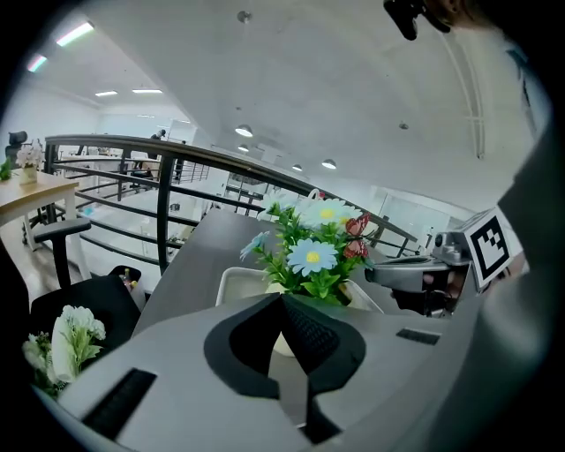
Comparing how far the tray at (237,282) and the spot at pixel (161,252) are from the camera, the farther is the spot at pixel (161,252).
